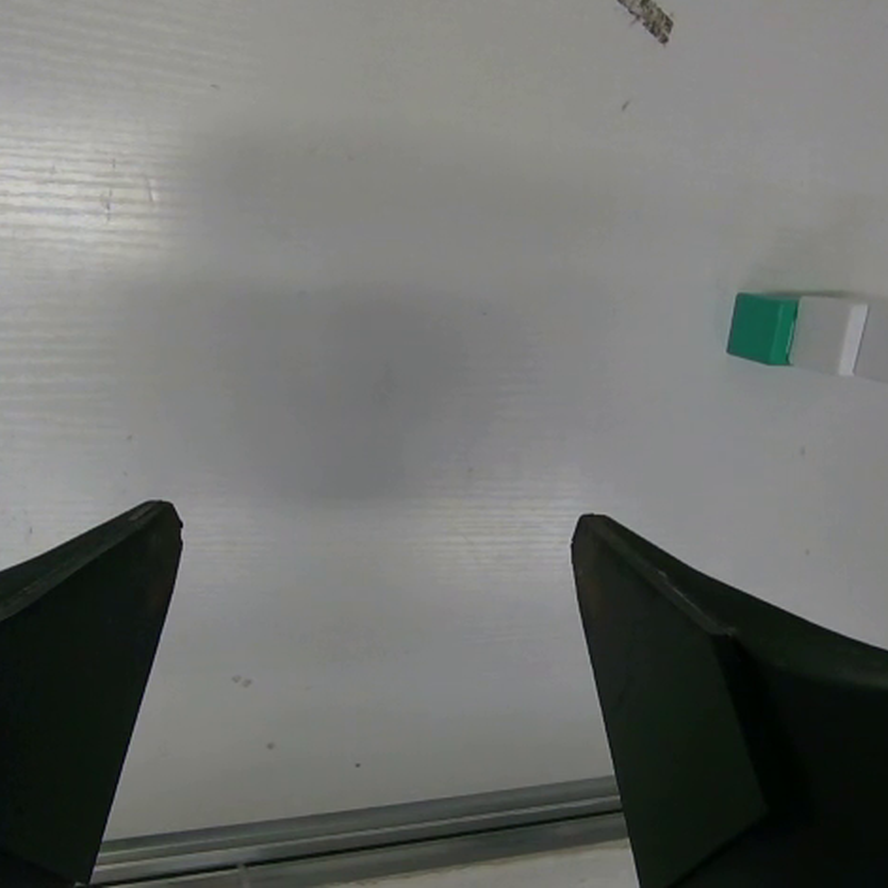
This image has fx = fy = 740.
### How wide does the green cube measure? Tell me briefly.
0.029 metres, roughly.

